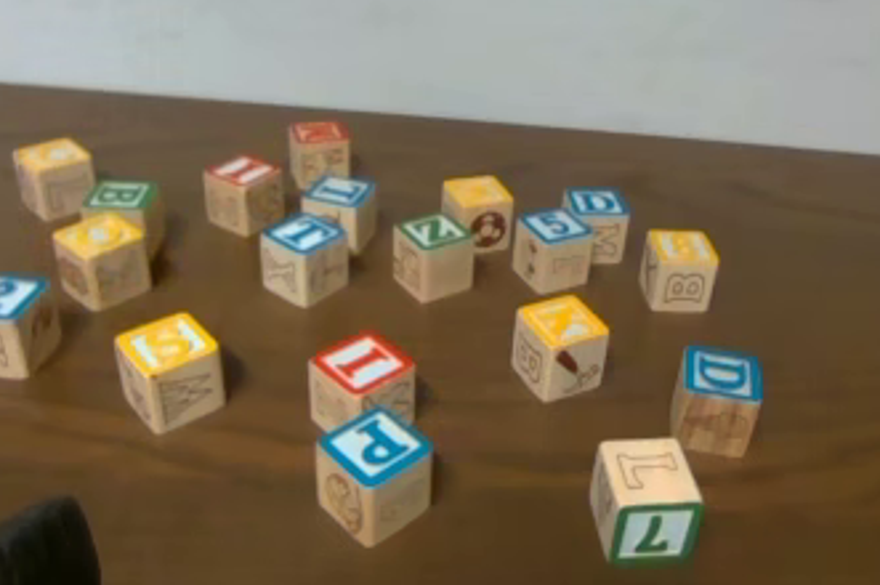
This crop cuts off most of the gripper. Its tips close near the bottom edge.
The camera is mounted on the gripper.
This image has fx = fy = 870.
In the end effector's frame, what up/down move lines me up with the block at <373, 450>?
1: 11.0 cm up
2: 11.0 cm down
2
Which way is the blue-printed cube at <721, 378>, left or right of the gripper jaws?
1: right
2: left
1
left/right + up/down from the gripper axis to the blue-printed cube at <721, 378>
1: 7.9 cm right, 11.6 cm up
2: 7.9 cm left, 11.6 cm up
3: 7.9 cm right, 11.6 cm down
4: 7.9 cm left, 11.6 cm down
3
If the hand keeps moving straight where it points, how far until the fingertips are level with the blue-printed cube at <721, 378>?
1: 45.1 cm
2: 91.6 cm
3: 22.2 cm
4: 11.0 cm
3
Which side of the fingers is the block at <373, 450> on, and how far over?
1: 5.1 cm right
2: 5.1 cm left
2
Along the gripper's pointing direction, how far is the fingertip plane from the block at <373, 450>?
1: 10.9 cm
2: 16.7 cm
2
